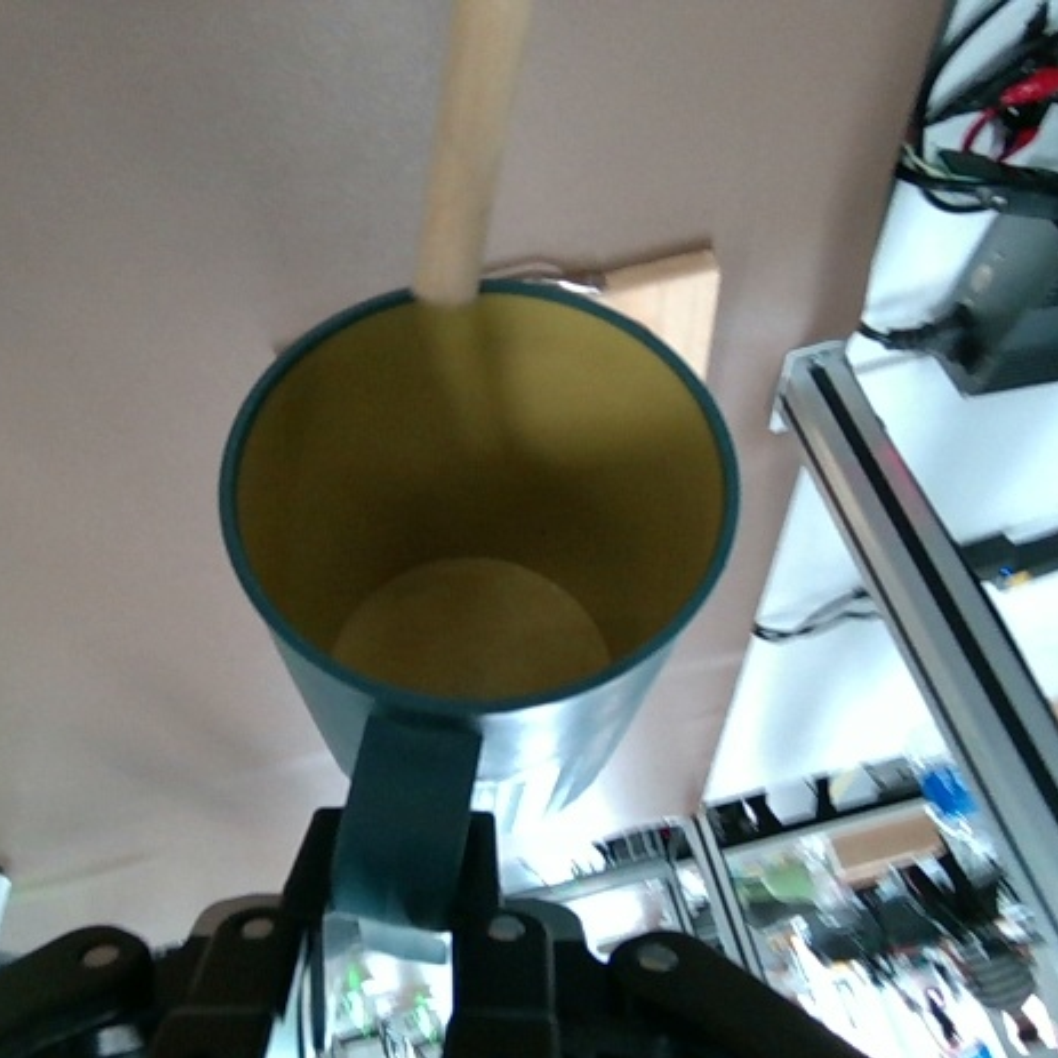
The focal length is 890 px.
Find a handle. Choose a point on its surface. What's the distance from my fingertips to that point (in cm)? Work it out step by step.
Where the fingertips would meet: at (401, 893), depth ~ 16.4 cm
Handle: at (487, 115), depth ~ 13.3 cm
Forward = object depth - fingertip depth = 13.3 - 16.4 = -3.1 cm
Right of the fingertips ~ 1.5 cm
Down from the fingertips ~ -12.9 cm
Straight-line distance = sqrt(forward**2 + right**2 + down**2) = sqrt((-3.1)**2 + 1.5**2 + (-12.9)**2) = 13.4 cm
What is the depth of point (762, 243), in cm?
47.8
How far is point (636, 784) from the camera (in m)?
1.314
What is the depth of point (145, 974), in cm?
11.1
